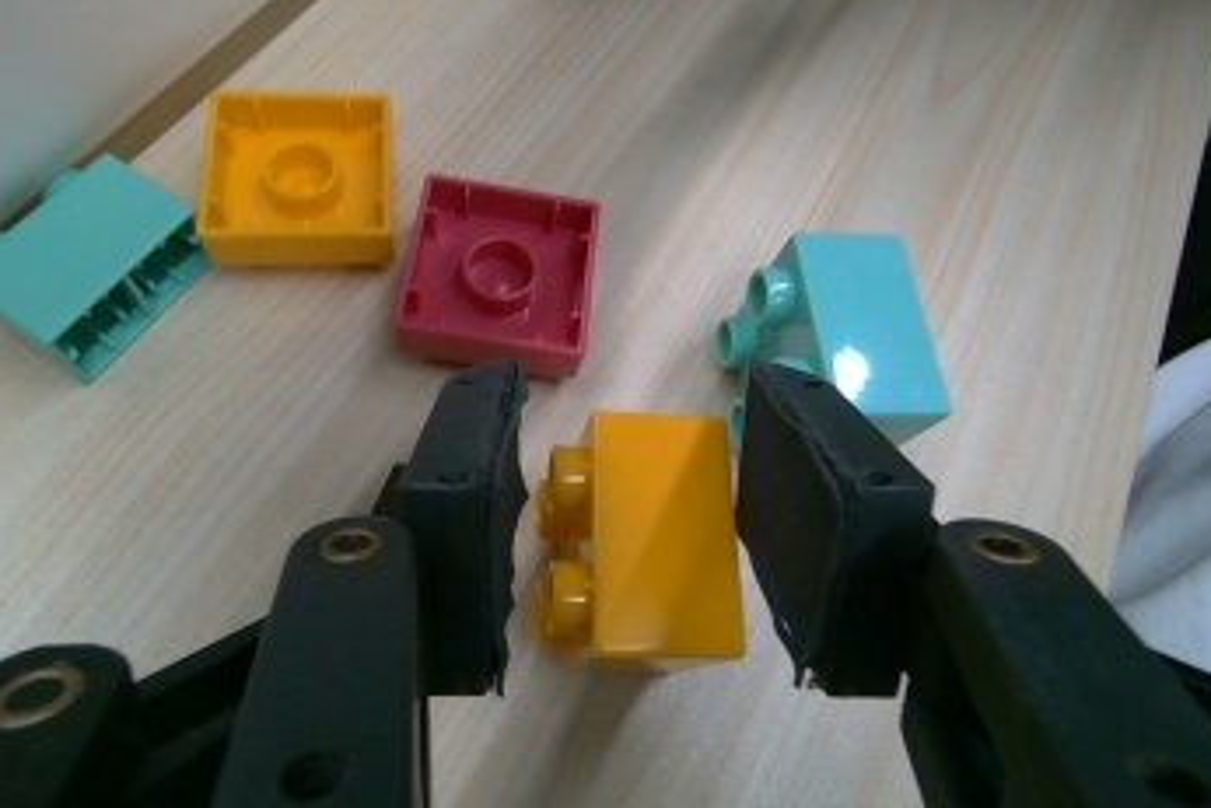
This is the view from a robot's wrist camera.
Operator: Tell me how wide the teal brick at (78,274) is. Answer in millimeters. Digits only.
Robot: 31
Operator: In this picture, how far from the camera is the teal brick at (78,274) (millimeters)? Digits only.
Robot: 117
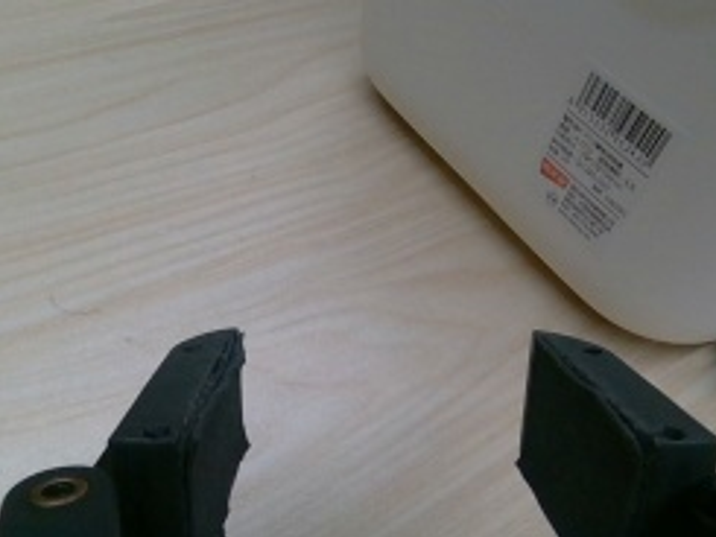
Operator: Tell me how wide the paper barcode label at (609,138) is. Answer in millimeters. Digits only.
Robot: 26
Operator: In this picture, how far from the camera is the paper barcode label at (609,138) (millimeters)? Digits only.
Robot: 146
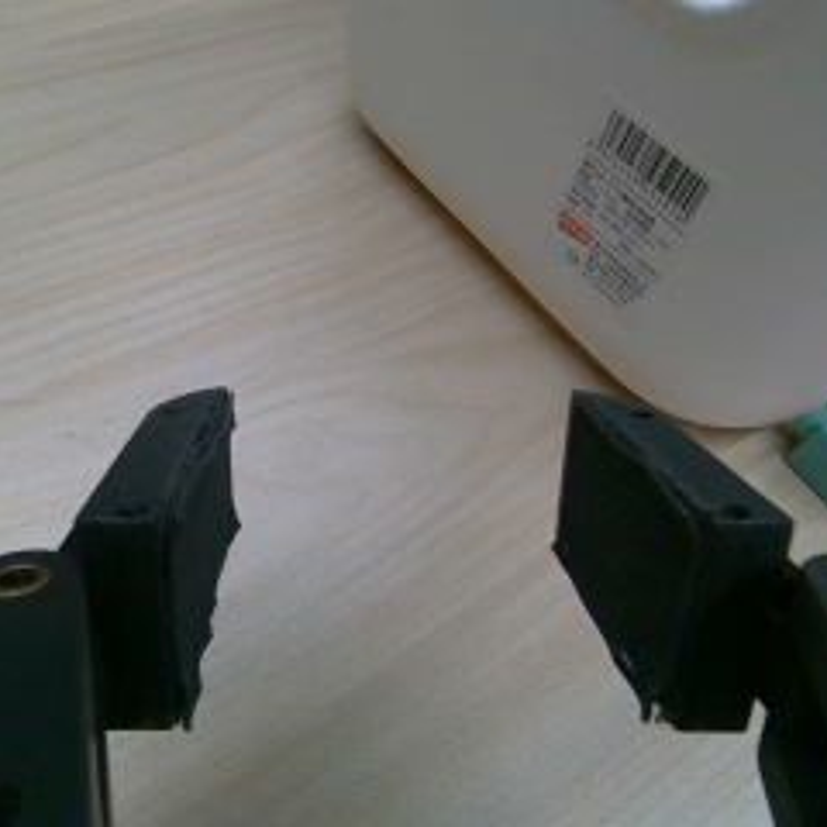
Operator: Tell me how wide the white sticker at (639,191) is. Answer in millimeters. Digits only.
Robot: 25
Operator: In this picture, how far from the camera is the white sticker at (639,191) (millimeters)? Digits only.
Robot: 144
